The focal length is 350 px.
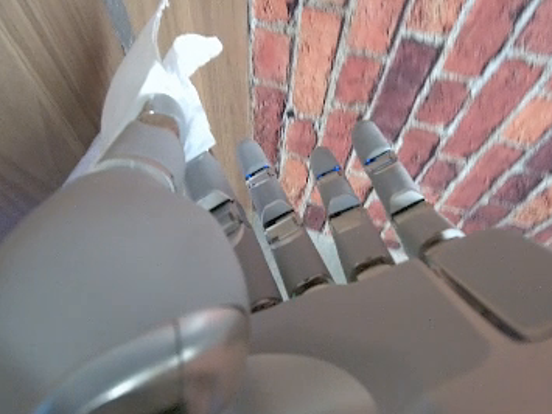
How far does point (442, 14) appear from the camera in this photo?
42.8cm

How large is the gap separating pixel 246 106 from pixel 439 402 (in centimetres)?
57.9

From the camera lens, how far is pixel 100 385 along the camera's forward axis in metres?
0.041

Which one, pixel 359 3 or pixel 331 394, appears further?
pixel 359 3

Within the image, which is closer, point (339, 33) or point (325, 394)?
point (325, 394)

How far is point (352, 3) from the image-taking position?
1.456ft

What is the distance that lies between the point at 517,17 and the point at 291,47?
0.285 metres

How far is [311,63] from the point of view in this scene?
527 mm

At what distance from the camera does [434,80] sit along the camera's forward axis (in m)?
0.500

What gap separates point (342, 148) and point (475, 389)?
2.066ft

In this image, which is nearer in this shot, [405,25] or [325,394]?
[325,394]

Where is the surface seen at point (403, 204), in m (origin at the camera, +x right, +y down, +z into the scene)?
(0.045, -0.001, 0.122)

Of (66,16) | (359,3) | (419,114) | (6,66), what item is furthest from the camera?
(419,114)

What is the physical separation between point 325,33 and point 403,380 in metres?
0.499

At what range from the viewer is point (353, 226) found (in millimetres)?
124

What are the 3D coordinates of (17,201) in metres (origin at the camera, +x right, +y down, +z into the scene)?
(-0.130, -0.002, 0.176)

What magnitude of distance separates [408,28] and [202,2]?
0.272m

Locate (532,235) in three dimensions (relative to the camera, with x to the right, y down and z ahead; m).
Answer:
(0.548, 0.057, 0.735)

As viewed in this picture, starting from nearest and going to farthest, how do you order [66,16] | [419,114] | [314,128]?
[66,16]
[419,114]
[314,128]

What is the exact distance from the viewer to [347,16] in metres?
0.458

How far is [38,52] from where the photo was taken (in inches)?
6.59

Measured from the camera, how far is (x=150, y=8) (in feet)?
0.825

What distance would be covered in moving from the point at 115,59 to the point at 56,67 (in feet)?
0.167
